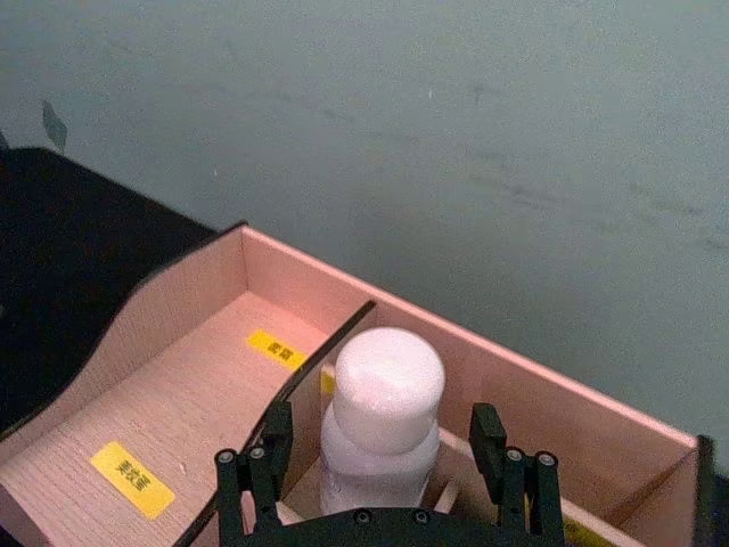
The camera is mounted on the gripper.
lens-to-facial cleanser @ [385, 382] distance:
13.6 cm
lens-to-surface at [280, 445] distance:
14.2 cm
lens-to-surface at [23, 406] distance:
33.5 cm
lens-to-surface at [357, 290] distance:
25.9 cm
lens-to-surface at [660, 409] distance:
33.3 cm
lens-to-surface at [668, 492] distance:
19.2 cm
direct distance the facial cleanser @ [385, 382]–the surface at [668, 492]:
15.0 cm
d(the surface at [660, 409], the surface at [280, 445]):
31.8 cm
